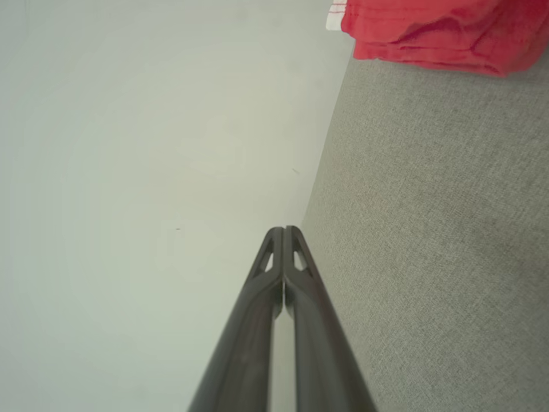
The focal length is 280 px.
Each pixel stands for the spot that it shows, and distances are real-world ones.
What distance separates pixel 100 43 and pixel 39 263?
18.97 inches

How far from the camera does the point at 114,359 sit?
730 mm

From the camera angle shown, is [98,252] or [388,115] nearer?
[388,115]

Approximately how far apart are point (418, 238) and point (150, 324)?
0.714m

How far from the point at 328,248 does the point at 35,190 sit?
24.64 inches

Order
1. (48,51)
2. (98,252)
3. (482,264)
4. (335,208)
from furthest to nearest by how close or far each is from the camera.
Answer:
(98,252)
(48,51)
(335,208)
(482,264)

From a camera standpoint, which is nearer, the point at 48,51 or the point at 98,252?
the point at 48,51

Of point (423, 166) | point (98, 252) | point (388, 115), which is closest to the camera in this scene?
point (423, 166)

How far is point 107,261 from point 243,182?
366 millimetres

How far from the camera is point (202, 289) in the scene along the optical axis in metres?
0.710

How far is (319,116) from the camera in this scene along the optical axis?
578 millimetres

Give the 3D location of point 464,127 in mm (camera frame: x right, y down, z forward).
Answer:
(118, -49, 168)

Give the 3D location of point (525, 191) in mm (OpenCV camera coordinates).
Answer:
(123, -7, 125)

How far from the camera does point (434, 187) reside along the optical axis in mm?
183

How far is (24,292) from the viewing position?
0.657 meters

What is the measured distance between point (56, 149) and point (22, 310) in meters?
0.418

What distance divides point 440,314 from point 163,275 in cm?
64.7

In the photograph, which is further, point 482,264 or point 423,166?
point 423,166

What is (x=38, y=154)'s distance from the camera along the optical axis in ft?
1.905

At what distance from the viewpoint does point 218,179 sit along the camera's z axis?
2.044 feet

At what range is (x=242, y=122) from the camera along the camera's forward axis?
580 millimetres

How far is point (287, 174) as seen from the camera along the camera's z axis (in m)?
0.624

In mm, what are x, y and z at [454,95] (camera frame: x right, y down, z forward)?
(120, -74, 181)
